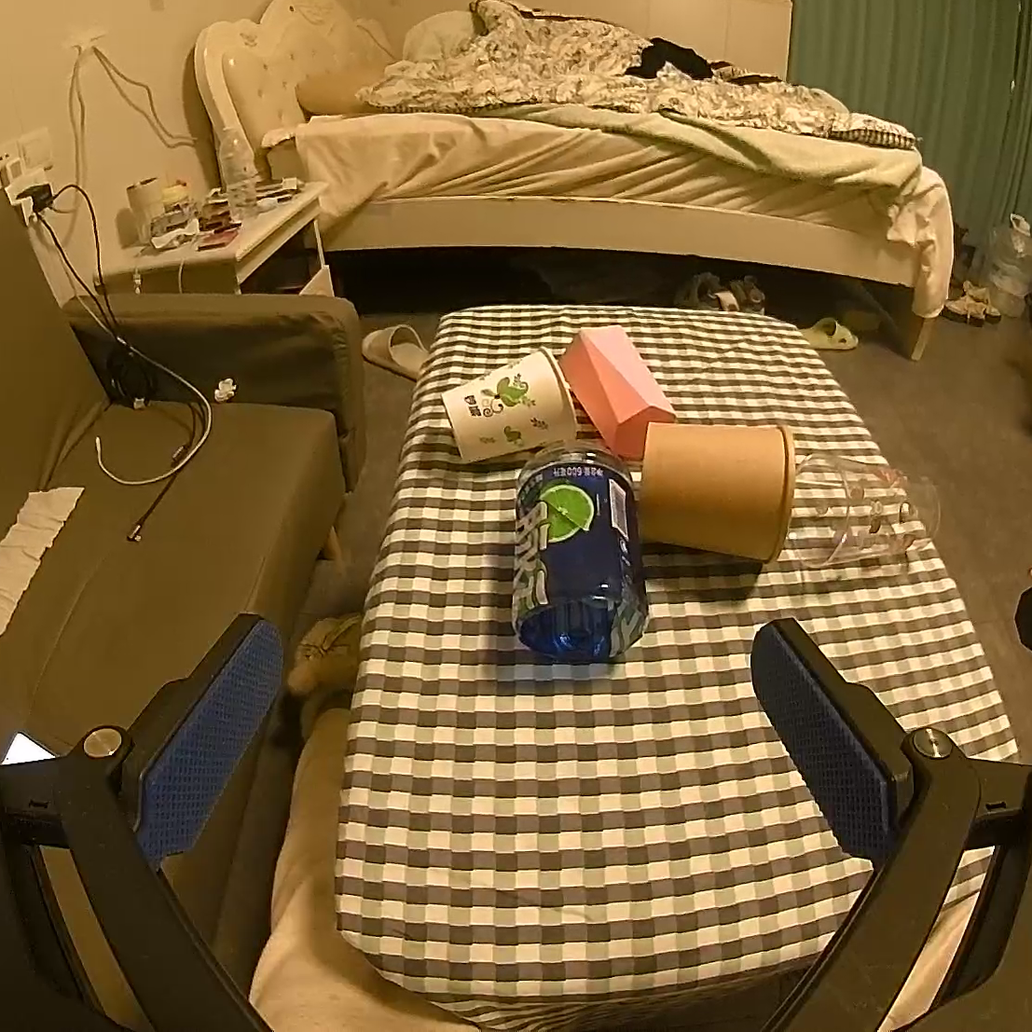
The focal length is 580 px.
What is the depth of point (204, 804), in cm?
7.0
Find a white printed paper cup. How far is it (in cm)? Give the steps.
Pixel: (508, 417)
Endpoints: (449, 423), (569, 392)
Apparent size = √((569 - 449)² + (423 - 392)²) = 124 px
Actual size ≈ 8.2 cm
Depth = focal length × actual size / apparent size = 580 × 8.2 / 124 = 38.4 cm
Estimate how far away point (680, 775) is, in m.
0.243
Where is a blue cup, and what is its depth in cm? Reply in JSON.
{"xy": [579, 556], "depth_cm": 27.3}
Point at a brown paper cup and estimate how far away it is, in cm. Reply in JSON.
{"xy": [712, 488], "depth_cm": 30.4}
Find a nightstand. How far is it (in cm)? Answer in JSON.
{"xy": [274, 232], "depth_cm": 106.5}
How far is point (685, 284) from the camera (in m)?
1.632
